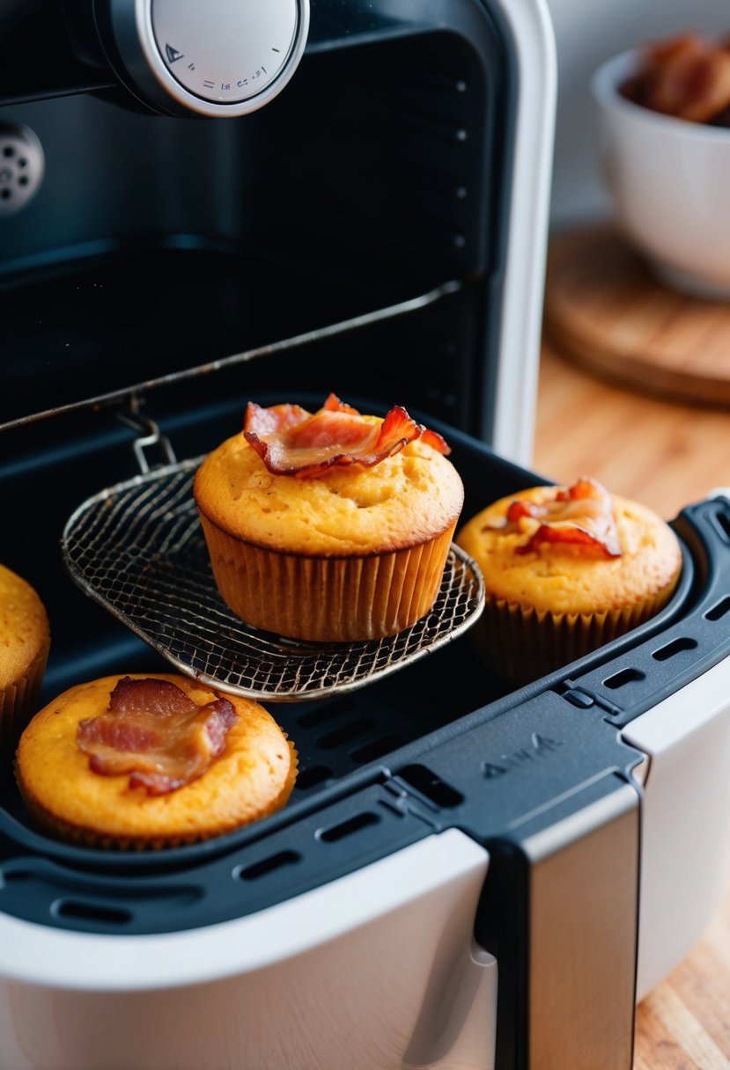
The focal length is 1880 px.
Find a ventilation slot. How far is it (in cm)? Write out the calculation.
Pixel: (91, 912)
Endpoints: (50, 907), (132, 918)
Size in the image = √((132 - 50)² + (918 - 907)²) = 83 px
Actual size ≈ 2.0 cm
Depth = focal length × actual size / size in the image = 1880 × 2.0 / 83 = 45.3 cm
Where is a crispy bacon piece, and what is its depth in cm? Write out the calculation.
Pixel: (328, 436)
Endpoints: (245, 436), (440, 436)
Size in the image = 440 - 245 = 195 px
Actual size ≈ 5.7 cm
Depth = focal length × actual size / size in the image = 1880 × 5.7 / 195 = 55.0 cm
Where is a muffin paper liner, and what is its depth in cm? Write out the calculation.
Pixel: (327, 589)
Endpoints: (215, 580), (438, 590)
Size in the image = √((438 - 215)² + (590 - 580)²) = 223 px
Actual size ≈ 6.5 cm
Depth = focal length × actual size / size in the image = 1880 × 6.5 / 223 = 54.8 cm
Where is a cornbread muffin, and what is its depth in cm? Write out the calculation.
Pixel: (144, 805)
Endpoints: (16, 771), (294, 774)
Size in the image = √((294 - 16)² + (774 - 771)²) = 278 px
Actual size ≈ 7.2 cm
Depth = focal length × actual size / size in the image = 1880 × 7.2 / 278 = 48.7 cm
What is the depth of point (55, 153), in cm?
56.2
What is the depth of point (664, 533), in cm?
57.5
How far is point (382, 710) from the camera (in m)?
0.587
